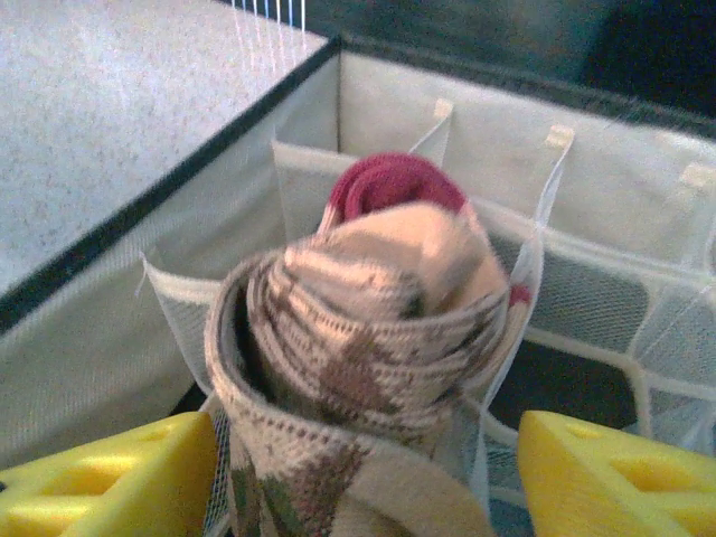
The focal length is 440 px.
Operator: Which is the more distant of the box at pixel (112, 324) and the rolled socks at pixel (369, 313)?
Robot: box
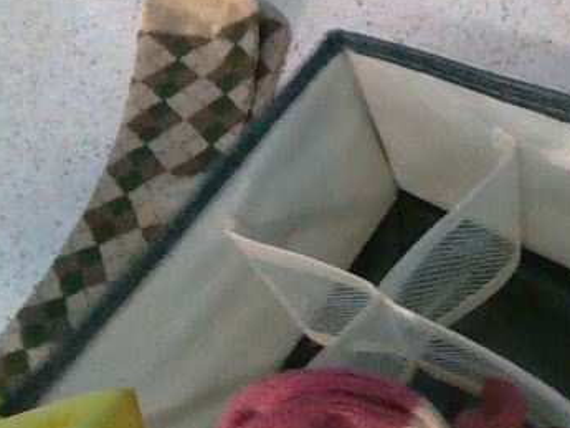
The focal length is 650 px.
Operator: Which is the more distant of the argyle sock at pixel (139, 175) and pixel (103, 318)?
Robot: argyle sock at pixel (139, 175)
